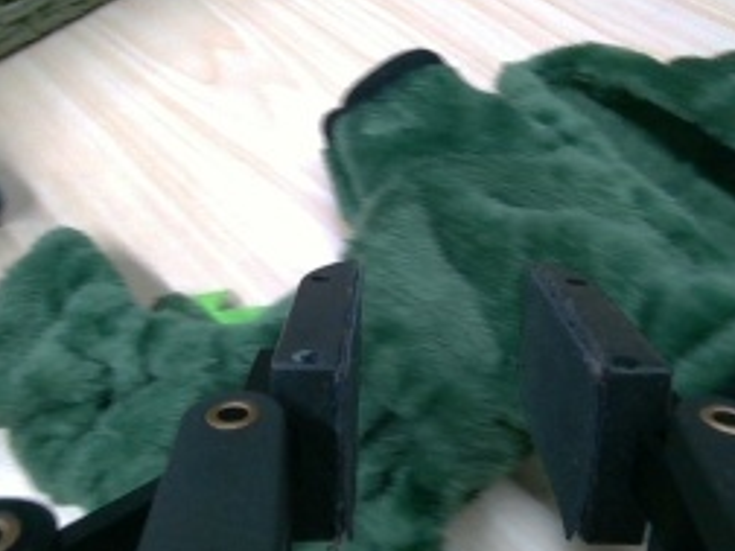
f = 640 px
### distance from camera to the spot at (x=395, y=424)?
15.2cm

### Who's farther from the camera here, the spot at (x=167, y=190) or the spot at (x=83, y=371)?
the spot at (x=167, y=190)

### Is the gap between the camera and the spot at (x=471, y=100) smaller than 32cm?
yep

### how far is the spot at (x=167, y=190) from the spot at (x=77, y=482) in real life
11.3cm

### How far from the camera would you say the spot at (x=77, y=482) is?
16.4cm

